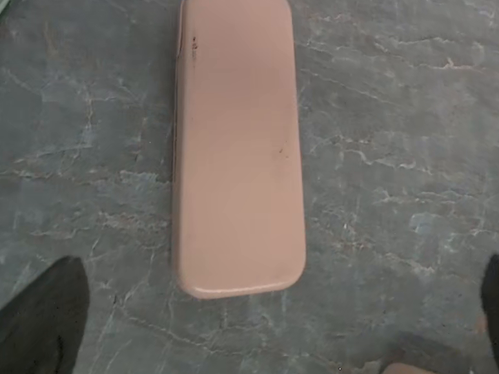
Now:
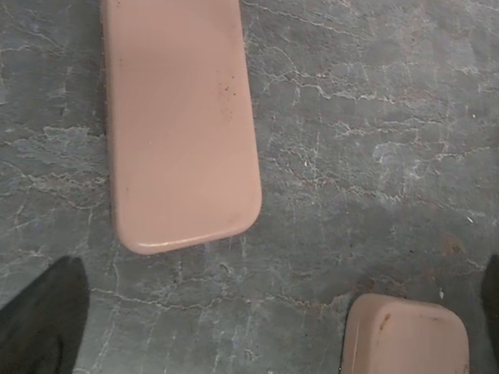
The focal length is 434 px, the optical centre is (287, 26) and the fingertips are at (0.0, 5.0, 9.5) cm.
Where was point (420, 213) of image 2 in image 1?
[453, 287]
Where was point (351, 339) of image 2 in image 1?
out of view
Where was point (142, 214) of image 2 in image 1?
[199, 259]
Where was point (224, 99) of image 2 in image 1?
[277, 159]
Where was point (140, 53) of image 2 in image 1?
[207, 110]
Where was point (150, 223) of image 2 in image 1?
[205, 268]
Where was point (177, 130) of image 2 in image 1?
[235, 185]
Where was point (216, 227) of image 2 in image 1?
[264, 280]
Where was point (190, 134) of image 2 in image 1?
[246, 190]
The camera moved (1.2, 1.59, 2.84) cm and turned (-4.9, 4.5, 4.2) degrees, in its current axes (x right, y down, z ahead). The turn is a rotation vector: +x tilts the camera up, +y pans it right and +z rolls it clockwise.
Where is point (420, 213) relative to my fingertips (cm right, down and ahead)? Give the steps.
Match in image 1: (453, 287)
Lens distortion: small
Without the rotation = (453, 287) rotated by (4.9, -4.5, -4.2) degrees = (425, 222)
Shift in y = 222 - 213 = 9 px, too small to triangulate
Depth by eye ≈ 29.3 cm
Right of the camera ≈ 9.0 cm
Down from the camera ≈ 11.8 cm
From the fingertips = (right, down, depth) - fingertips = (9.0, 11.8, 29.3) - (0.0, 5.0, 9.5) = (9.0, 6.8, 19.8) cm
Is that point where the fingertips would close? no
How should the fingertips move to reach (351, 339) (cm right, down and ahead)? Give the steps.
Match in image 1: out of view, so can't triangulate
Depth by eye ≈ 24.0 cm
Right of the camera ≈ 3.6 cm
Down from the camera ≈ 16.2 cm
From the fingertips = (right, down, depth) - fingertips = (3.6, 16.2, 24.0) - (0.0, 5.0, 9.5) = (3.6, 11.2, 14.5) cm
Is that point where the fingertips would close? no
